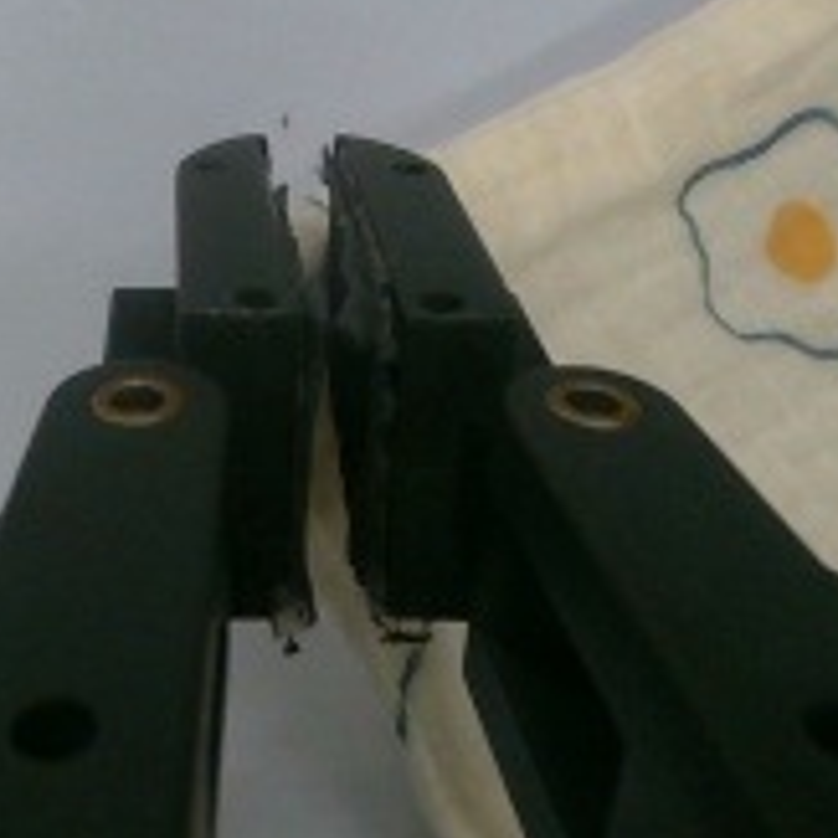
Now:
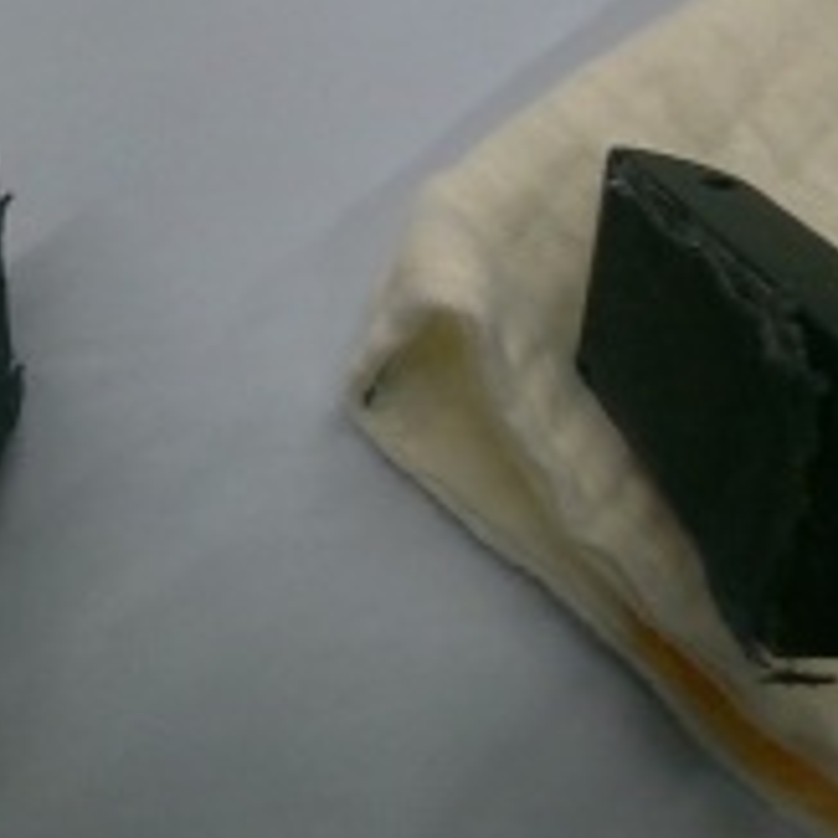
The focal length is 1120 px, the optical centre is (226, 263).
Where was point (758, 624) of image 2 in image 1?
on the gripper
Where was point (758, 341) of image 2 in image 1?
on the gripper
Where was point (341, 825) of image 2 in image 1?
out of view
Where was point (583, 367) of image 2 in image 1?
moved
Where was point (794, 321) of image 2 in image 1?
on the gripper
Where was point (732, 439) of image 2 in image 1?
on the gripper
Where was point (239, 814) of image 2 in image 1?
out of view
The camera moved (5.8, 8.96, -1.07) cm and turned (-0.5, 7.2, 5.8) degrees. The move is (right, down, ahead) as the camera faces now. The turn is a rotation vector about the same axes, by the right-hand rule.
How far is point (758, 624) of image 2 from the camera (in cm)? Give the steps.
Same point in image 1: it moves with the camera, so can't triangulate
Depth: about 7.0 cm
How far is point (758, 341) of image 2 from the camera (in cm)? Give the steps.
Same point in image 1: it moves with the camera, so can't triangulate
Depth: about 7.0 cm
